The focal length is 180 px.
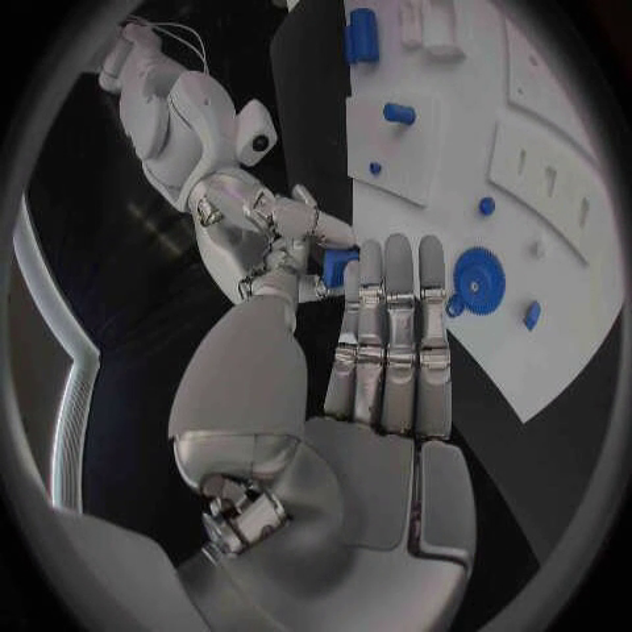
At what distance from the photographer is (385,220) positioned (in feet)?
0.780

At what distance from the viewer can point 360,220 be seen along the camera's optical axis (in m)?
0.288

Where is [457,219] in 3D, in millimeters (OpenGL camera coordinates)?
(143, 82, -142)

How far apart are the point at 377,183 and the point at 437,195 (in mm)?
89

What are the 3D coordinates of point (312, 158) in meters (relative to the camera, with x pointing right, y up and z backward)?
(-0.015, 0.288, -0.345)

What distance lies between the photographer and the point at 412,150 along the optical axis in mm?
147

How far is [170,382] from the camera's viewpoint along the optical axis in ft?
2.230

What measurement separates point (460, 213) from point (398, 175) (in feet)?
0.272

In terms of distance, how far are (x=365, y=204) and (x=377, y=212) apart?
2.7 centimetres

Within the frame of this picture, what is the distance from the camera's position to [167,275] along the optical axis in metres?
1.005

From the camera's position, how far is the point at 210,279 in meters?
1.105

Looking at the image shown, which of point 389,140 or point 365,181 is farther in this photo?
point 365,181

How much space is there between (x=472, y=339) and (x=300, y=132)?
46.6 centimetres

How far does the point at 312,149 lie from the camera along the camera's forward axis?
329 mm

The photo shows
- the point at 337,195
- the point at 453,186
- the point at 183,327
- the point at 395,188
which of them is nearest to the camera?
the point at 453,186

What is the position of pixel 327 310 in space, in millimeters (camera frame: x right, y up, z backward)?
(34, 27, -778)

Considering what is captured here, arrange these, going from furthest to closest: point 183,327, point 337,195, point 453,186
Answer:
1. point 183,327
2. point 337,195
3. point 453,186

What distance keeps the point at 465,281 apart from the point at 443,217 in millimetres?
60

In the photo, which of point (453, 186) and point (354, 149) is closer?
point (453, 186)

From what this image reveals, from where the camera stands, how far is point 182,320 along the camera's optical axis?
916mm

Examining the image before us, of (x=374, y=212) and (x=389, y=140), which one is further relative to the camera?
(x=374, y=212)

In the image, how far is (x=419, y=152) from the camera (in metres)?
0.142

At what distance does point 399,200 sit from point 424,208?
1.52 inches
